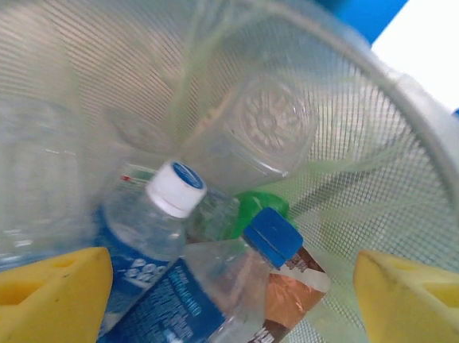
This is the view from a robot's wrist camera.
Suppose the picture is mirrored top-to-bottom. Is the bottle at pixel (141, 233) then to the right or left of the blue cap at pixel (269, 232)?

left

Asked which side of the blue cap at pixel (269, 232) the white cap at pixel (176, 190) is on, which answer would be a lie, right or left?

right

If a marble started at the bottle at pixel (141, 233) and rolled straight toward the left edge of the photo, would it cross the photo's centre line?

no

